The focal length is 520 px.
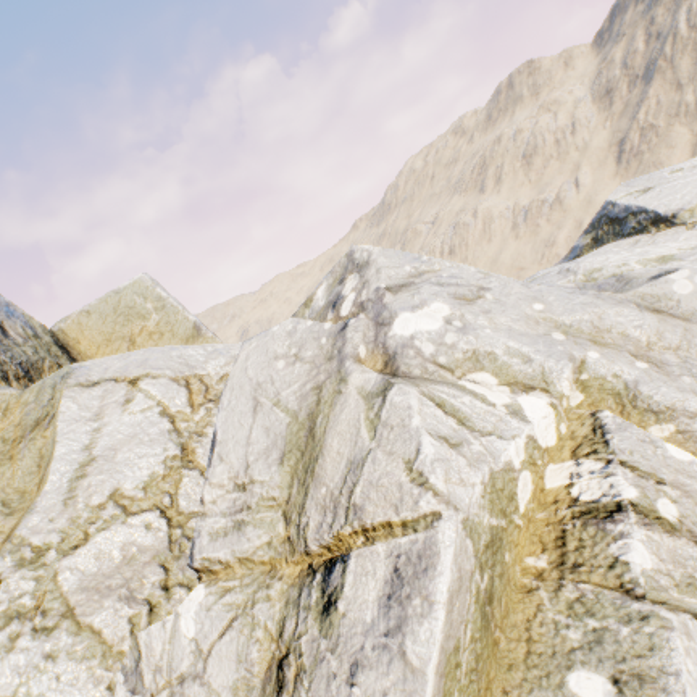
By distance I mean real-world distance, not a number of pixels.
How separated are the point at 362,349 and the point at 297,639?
3.07m

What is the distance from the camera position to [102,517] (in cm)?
736

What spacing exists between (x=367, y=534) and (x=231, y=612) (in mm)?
2001

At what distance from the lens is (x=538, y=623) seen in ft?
12.6

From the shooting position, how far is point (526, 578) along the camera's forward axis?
4.23 m

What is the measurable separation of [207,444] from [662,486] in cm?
654

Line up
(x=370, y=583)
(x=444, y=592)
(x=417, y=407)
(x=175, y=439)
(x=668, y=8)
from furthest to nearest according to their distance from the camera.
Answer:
(x=668, y=8) → (x=175, y=439) → (x=417, y=407) → (x=370, y=583) → (x=444, y=592)

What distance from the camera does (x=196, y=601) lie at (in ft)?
18.3

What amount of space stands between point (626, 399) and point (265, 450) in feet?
12.7

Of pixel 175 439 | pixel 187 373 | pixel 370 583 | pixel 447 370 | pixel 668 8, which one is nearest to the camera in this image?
pixel 370 583

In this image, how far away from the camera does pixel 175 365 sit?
9379 millimetres

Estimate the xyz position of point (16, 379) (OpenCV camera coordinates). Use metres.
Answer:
(-7.01, 0.70, 11.02)

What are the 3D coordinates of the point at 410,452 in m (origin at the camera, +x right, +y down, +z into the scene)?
(0.53, 0.90, 4.36)

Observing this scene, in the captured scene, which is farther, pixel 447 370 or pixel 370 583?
pixel 447 370

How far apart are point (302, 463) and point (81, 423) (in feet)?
15.0

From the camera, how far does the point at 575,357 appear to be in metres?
5.09

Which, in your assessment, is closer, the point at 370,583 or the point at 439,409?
the point at 370,583

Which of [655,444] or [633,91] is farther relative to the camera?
[633,91]

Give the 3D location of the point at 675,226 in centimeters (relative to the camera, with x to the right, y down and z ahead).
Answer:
(918, -338, 1459)

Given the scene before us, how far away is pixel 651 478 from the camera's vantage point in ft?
13.4

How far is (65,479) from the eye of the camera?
7614 mm

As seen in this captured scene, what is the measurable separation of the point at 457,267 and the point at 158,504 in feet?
18.0

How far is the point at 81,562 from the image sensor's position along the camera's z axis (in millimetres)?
6977
